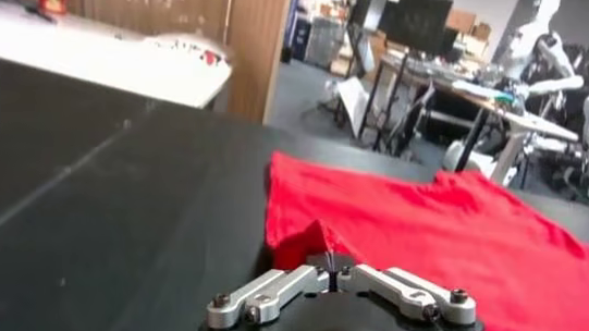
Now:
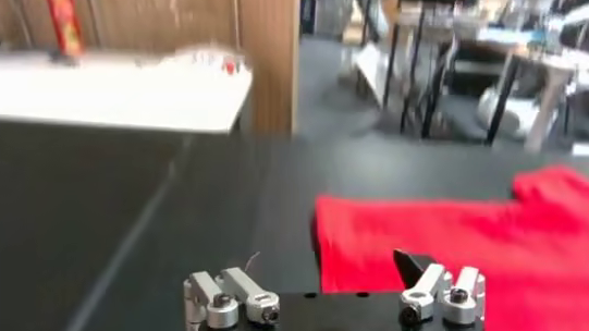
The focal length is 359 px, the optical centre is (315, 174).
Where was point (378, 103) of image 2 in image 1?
[353, 133]
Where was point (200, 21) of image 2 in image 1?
[191, 12]
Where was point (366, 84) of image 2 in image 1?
[344, 112]
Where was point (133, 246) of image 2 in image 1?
[66, 180]
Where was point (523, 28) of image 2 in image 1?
[494, 88]
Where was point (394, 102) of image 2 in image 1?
[368, 135]
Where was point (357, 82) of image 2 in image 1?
[336, 109]
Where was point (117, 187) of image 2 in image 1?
[64, 129]
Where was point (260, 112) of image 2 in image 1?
[233, 110]
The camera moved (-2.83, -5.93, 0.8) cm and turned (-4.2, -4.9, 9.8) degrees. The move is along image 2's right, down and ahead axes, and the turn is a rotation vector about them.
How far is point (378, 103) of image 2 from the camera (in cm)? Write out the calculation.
In image 1: (353, 133)
Lens distortion: small
With the camera's turn undone = (353, 133) rotated by (4.2, 4.9, -9.8) degrees = (375, 97)
Parallax in y = 97 - 103 = -6 px, too small to triangulate
Estimated depth ≈ 330.2 cm
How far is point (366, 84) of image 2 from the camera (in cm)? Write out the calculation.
In image 1: (344, 112)
Lens distortion: small
With the camera's turn undone = (344, 112) rotated by (4.2, 4.9, -9.8) degrees = (362, 77)
Parallax in y = 77 - 84 = -7 px, too small to triangulate
Estimated depth ≈ 355.3 cm
